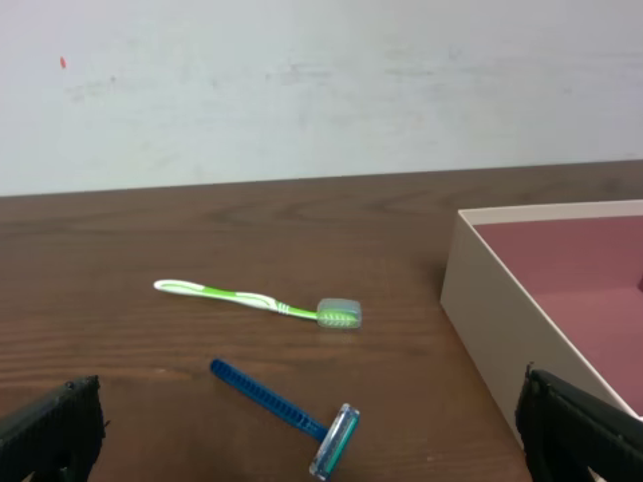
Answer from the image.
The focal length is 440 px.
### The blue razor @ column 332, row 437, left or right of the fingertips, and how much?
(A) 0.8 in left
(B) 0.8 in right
(B) 0.8 in right

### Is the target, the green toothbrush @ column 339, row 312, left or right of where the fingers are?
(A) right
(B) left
(A) right

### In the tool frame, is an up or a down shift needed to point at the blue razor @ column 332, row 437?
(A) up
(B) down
(B) down

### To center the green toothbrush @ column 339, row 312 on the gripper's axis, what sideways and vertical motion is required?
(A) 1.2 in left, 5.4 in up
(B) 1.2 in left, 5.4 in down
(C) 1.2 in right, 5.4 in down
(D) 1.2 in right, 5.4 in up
(C) 1.2 in right, 5.4 in down

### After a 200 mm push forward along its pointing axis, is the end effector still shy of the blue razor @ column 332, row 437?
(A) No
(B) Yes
(A) No

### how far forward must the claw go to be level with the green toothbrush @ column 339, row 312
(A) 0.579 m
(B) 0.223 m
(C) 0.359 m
(B) 0.223 m

